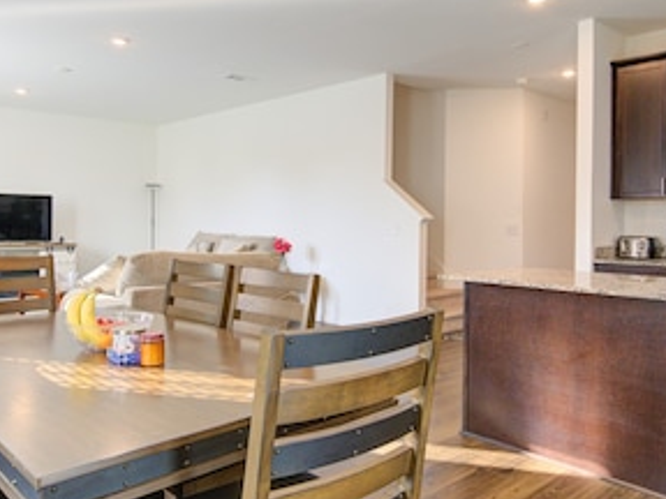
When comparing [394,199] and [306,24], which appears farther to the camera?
[394,199]

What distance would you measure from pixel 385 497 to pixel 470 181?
581 centimetres

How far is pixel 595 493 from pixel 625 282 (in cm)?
97

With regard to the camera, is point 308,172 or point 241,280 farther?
point 308,172

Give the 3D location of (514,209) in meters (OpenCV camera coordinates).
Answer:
(2.09, -0.49, 6.97)

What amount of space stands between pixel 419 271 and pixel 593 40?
2.40 m

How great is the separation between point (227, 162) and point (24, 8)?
4.00 m

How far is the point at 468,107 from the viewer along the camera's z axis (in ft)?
22.3

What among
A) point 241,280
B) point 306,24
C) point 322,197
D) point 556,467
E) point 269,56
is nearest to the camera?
point 241,280

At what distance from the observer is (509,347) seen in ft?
10.3

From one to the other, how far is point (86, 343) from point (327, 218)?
15.2ft

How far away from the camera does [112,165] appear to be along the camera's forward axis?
28.2ft

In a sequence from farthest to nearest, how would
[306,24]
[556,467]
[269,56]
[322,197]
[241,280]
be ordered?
[322,197], [269,56], [306,24], [556,467], [241,280]

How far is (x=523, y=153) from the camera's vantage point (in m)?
6.93

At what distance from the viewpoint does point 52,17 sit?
4077mm

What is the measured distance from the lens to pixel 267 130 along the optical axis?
23.5 feet

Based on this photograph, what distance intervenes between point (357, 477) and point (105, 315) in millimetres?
1153

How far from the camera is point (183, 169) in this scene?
857 cm

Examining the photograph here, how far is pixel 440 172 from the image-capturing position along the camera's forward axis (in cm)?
685

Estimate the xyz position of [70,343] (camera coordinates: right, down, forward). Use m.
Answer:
(-0.94, 0.33, 2.09)

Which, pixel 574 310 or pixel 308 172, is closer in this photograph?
pixel 574 310

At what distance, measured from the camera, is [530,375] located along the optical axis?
10.0 feet

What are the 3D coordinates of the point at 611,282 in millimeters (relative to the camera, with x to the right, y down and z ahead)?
(1336, 152, 2936)
